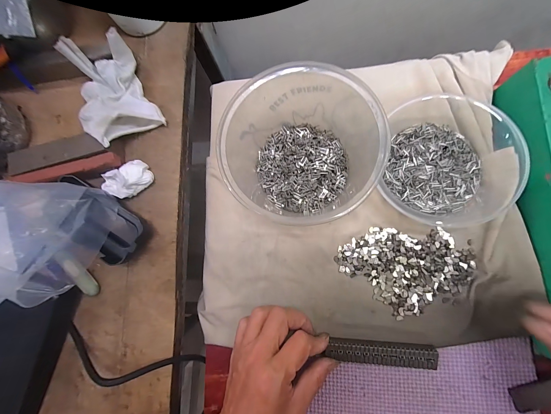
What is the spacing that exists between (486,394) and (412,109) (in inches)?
11.20

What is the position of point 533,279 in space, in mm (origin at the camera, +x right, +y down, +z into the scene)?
(222, 63, 206)

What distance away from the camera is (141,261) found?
24.6 centimetres

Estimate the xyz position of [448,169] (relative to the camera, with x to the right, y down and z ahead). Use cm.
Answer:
(16.7, -3.6, 23.1)

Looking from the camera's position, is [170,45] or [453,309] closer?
[453,309]

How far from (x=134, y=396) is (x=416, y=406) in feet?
0.872

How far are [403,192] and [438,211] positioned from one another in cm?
3.5

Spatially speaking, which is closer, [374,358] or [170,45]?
[374,358]

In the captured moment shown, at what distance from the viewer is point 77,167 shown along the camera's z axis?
24.1 cm

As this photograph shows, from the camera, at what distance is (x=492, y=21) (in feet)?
1.131

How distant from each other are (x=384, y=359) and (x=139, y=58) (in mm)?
410

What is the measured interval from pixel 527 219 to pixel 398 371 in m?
0.182

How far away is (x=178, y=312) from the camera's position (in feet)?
0.800

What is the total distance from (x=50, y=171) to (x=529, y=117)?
454 mm

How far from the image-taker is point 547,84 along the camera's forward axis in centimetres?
20.0

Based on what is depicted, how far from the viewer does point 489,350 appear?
8.62 inches

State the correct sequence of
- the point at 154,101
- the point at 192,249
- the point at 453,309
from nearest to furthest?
the point at 453,309 → the point at 154,101 → the point at 192,249

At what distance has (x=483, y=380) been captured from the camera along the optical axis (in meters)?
0.216

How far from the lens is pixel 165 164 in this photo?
258 mm

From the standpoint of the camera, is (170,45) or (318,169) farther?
(170,45)

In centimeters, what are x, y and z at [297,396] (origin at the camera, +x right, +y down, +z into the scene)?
(1.8, 15.7, 19.8)

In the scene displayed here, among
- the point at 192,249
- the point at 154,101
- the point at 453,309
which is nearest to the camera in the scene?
the point at 453,309

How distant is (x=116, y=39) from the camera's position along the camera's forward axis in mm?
240
